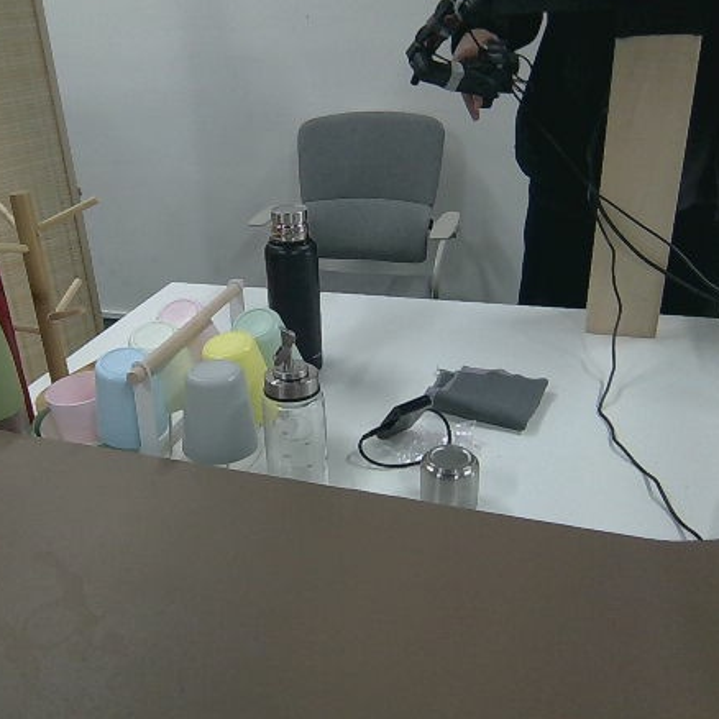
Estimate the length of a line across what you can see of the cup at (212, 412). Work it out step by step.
True span ≈ 6.0 cm
Opposite edges: (186, 412), (250, 412)
Span in pixels = 250 - 186 = 64 px
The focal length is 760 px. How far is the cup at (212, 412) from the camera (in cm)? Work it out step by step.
Depth = focal length × true span / span in pixels = 760 × 6.0 / 64 = 71.2 cm
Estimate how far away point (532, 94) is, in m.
1.301
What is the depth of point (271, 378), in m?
0.691
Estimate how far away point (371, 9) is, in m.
2.221
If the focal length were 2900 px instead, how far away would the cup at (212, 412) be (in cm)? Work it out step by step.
Depth = focal length × true span / span in pixels = 2900 × 6.0 / 64 = 271.9 cm
